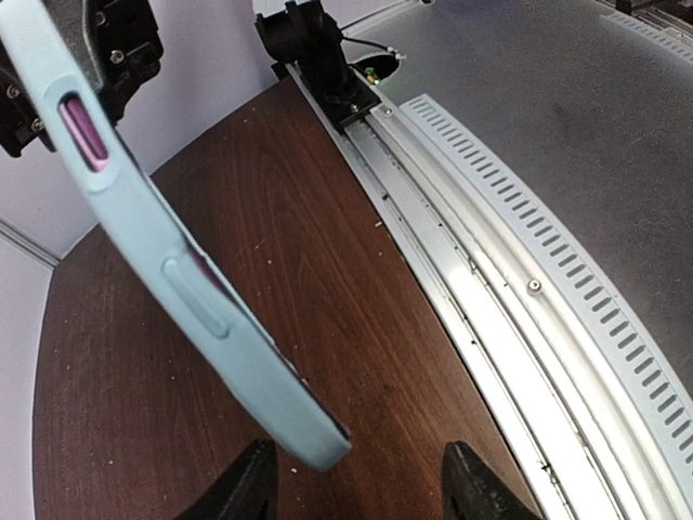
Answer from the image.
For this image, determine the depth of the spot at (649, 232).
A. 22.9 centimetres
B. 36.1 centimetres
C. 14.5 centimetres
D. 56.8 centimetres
A
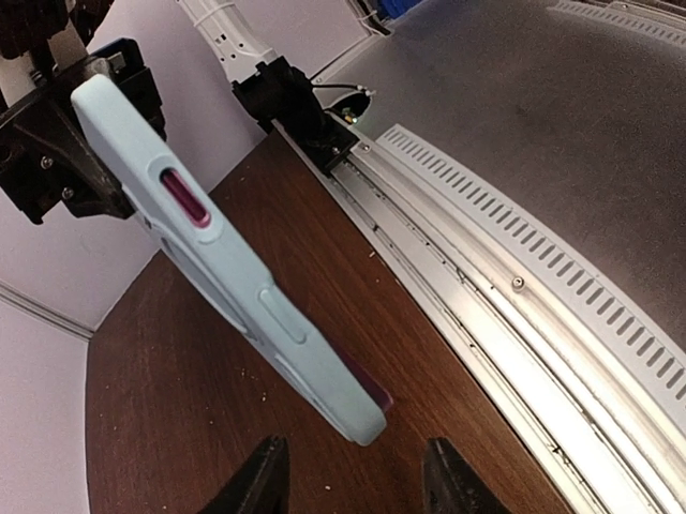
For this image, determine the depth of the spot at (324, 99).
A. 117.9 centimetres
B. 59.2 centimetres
B
